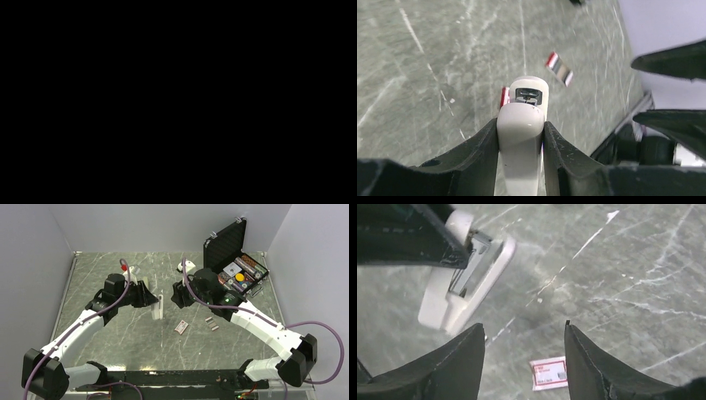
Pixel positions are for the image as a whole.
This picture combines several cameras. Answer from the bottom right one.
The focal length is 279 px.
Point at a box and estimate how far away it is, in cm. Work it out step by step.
Pixel: (549, 373)
Edge pixels: (547, 359), (551, 388)
Span in the image = sqrt((551 - 547)^2 + (388 - 359)^2) = 29 px
Real span: about 3.8 cm
Depth = focal length * real span / span in the image = 279 * 3.8 / 29 = 36.6 cm
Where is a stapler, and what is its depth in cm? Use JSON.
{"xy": [468, 279], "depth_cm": 21.6}
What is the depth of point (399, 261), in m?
0.179
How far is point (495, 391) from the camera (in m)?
0.381
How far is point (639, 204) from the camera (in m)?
0.400
